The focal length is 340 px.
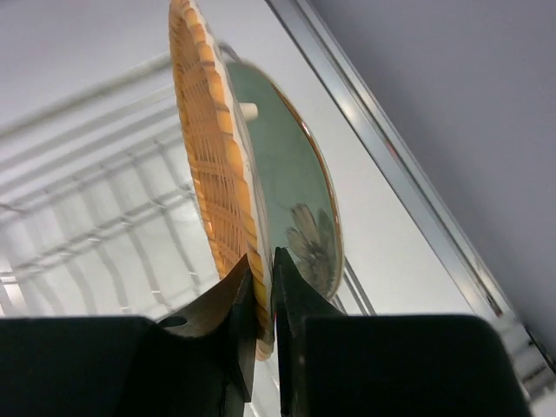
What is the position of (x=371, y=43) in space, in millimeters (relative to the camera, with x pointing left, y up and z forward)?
(-102, 187, 381)

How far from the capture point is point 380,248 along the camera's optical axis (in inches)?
15.39

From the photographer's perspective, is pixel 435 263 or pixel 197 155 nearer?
pixel 197 155

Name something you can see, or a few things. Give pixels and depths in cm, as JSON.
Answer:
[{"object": "orange plate", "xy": [209, 148], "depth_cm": 21.4}]

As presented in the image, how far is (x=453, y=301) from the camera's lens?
382 millimetres

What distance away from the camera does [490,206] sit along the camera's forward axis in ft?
1.143

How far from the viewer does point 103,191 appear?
391 mm

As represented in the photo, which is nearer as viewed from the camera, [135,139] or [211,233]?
[211,233]

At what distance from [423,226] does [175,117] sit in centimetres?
31.9

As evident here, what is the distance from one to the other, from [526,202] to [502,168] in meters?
0.037

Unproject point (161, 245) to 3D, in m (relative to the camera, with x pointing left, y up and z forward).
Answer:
(0.132, -0.038, 0.383)

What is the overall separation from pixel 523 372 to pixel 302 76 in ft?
1.387

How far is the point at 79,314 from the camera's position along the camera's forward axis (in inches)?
14.53

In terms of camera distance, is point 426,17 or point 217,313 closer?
point 217,313

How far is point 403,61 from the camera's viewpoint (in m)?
0.349

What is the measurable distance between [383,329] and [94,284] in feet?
1.338

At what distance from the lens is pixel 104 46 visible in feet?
1.382

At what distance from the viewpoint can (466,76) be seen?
286mm
